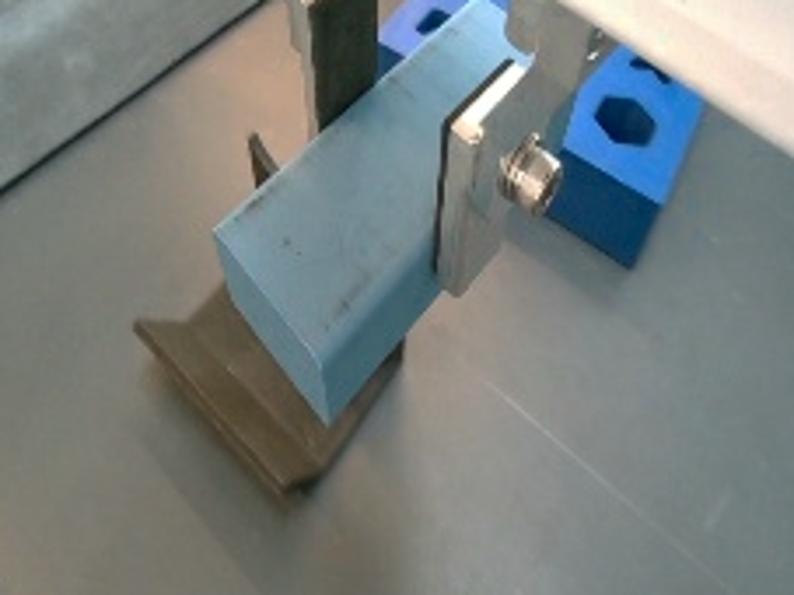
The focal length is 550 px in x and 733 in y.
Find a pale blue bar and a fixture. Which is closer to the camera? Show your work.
Pale blue bar: pixel (344, 253), depth ≈ 12.6 cm
Fixture: pixel (246, 411), depth ≈ 30.6 cm
Comparison: 12.6 < 30.6
Closer to the camera: pale blue bar
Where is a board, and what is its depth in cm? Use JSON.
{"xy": [624, 159], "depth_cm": 36.5}
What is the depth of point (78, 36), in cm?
43.6
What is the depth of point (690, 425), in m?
0.331
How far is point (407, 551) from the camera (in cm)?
29.3
